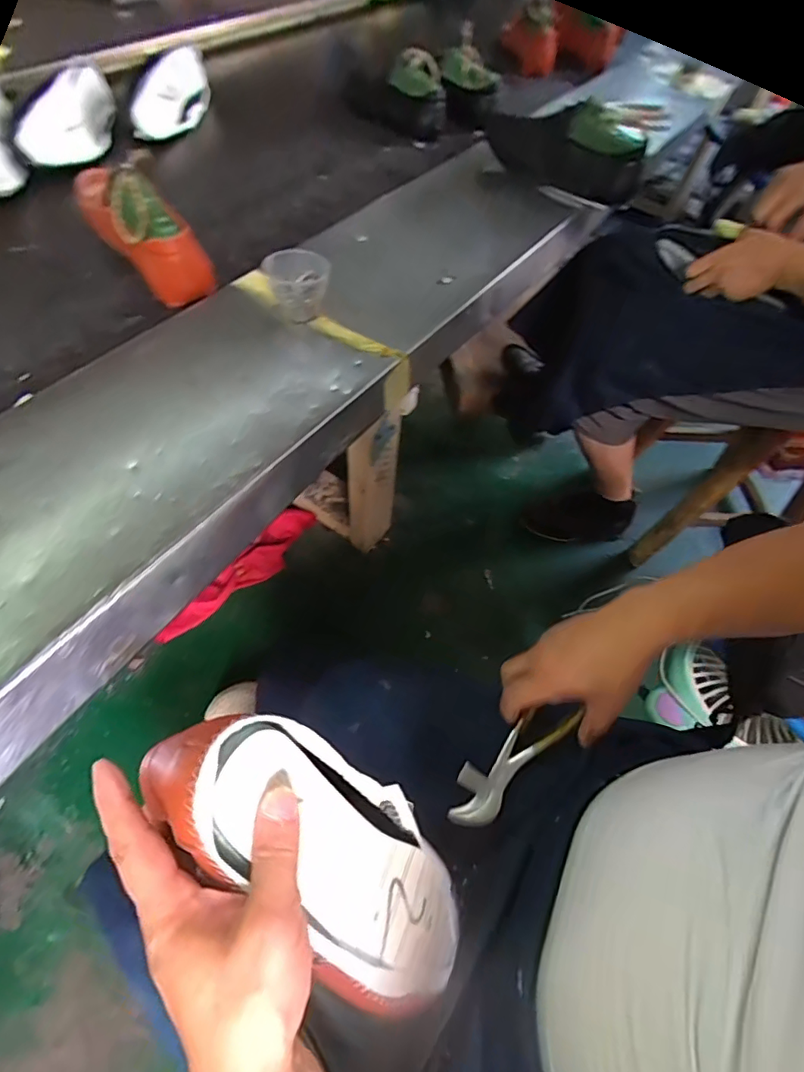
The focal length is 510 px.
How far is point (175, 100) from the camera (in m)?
0.79
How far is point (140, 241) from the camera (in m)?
0.56
